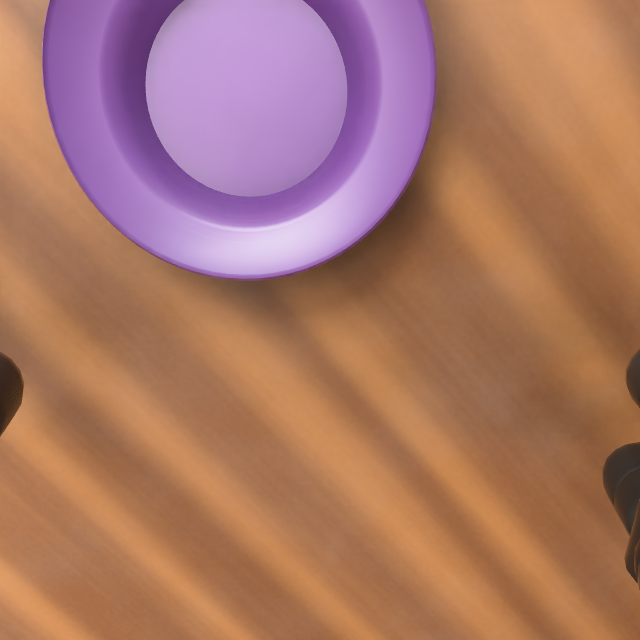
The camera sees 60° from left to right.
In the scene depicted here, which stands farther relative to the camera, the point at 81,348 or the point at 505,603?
the point at 505,603

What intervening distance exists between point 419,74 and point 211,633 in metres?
0.206

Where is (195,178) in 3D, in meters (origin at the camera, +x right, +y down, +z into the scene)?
(-0.036, -0.041, 0.161)

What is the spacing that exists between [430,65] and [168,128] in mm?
73

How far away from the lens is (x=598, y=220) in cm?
16.8

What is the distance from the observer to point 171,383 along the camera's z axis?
18.4cm

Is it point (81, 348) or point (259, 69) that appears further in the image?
point (81, 348)

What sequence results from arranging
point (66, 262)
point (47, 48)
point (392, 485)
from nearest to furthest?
point (47, 48), point (66, 262), point (392, 485)

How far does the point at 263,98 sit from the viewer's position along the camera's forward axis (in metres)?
0.155

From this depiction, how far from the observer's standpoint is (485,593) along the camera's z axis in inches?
8.14

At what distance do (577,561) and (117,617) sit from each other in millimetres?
172

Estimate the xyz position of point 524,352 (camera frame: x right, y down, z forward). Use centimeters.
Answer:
(6.6, 1.0, 18.0)

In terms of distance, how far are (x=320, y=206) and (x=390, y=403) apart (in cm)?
7.1

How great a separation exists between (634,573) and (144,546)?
0.156m

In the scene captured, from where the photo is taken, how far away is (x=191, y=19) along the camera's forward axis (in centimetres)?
14.9

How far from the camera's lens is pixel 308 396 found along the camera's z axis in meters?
0.185

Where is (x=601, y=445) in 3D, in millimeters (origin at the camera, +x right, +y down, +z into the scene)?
(96, 43, 189)

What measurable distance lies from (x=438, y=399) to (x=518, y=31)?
11.1 cm

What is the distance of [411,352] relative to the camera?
0.592 ft

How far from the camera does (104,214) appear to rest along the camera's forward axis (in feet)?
0.491

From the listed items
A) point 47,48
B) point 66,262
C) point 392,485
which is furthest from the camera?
point 392,485

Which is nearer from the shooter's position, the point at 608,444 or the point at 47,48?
the point at 47,48

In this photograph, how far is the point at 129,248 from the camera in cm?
17.2
